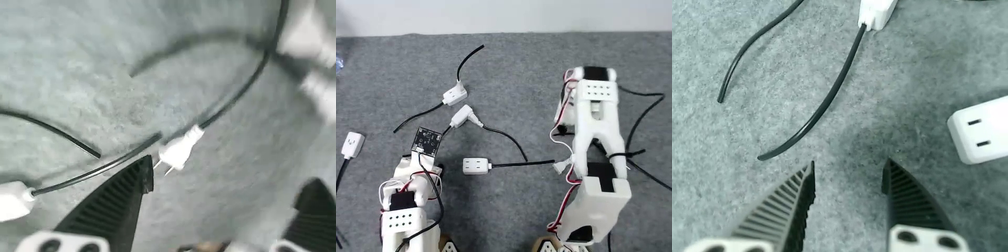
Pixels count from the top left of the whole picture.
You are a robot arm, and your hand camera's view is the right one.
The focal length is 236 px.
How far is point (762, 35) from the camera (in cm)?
19.4
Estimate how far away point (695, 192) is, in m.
0.18
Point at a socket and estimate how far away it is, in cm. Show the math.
Location: (982, 135)
Edge pixels: (976, 105), (992, 159)
Apparent span = √((992 - 976)² + (159 - 105)²) = 56 px
Actual span ≈ 3.0 cm
Depth = focal length × actual span / apparent span = 236 × 3.0 / 56 = 12.6 cm
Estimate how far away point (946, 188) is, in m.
0.14
